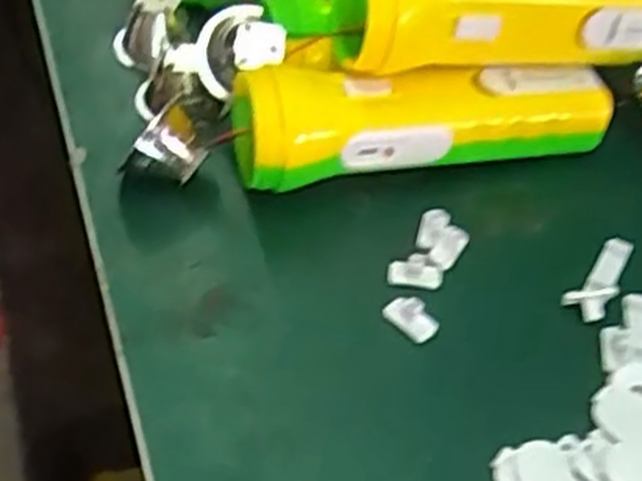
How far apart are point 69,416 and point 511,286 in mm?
947

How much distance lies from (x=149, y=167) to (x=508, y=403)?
174 millimetres

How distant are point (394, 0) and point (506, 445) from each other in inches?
7.00

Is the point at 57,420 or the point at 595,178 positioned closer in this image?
the point at 595,178

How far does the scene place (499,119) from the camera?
38.7 cm

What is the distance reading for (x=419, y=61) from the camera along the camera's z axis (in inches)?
14.97

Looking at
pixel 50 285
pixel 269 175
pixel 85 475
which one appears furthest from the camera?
pixel 50 285

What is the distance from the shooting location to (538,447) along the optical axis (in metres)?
0.306

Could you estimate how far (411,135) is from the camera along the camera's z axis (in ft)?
1.227

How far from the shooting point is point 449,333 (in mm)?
342

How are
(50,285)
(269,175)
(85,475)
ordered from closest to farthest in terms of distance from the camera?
1. (269,175)
2. (85,475)
3. (50,285)

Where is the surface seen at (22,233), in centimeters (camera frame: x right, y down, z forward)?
(-46.6, -1.1, 142.8)

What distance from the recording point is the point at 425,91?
381 millimetres

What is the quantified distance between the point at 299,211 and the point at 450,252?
66 mm

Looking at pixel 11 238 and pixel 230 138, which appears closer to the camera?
pixel 230 138

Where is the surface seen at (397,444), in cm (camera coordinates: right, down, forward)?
(2.6, 7.0, 30.9)

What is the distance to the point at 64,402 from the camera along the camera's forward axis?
121.3 centimetres

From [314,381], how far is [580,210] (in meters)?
0.145

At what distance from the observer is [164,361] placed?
328 millimetres

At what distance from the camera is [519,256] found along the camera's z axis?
1.199 feet

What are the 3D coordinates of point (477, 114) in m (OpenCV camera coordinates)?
(0.067, -0.054, 0.383)

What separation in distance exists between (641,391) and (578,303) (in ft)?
0.143

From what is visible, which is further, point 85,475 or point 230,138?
point 85,475
